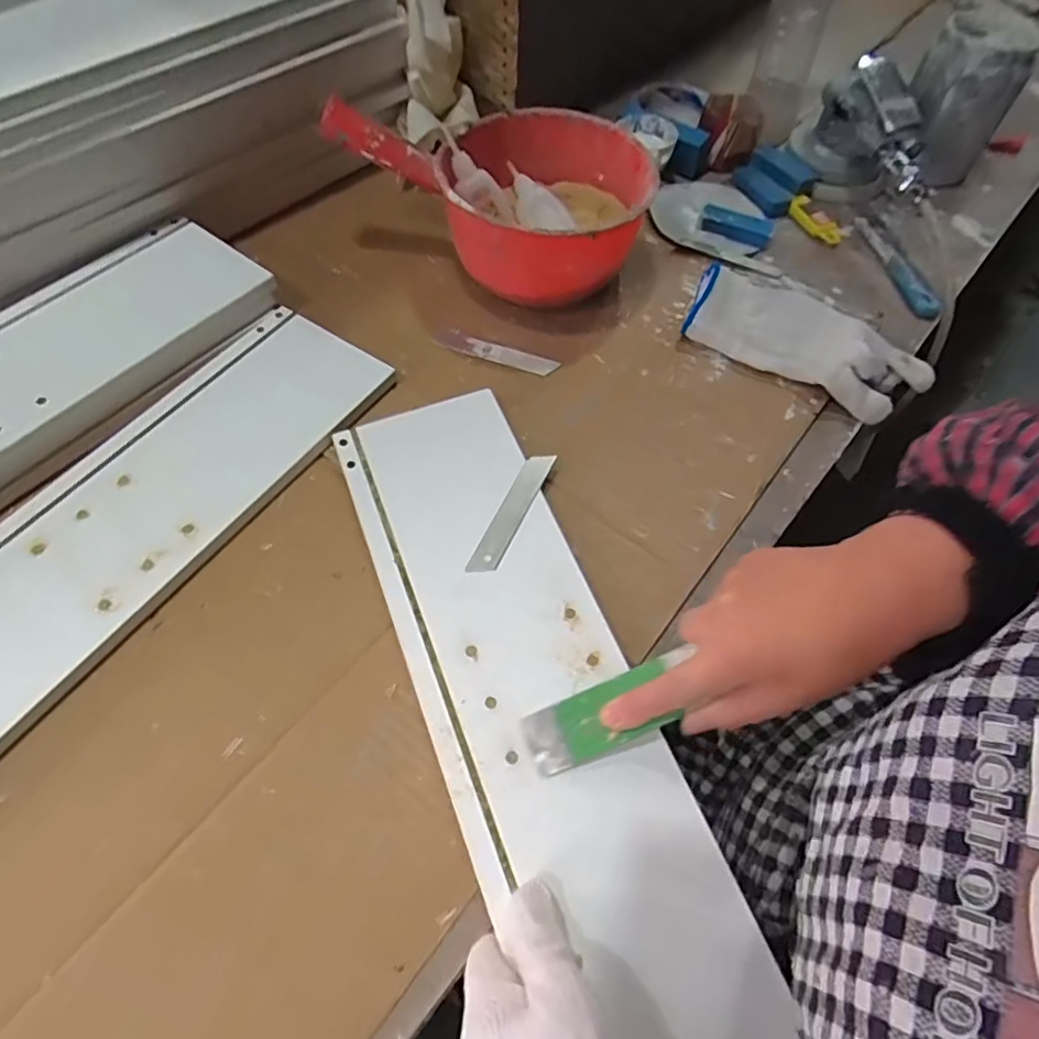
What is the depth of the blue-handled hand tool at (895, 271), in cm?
57.1
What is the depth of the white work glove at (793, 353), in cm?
49.9
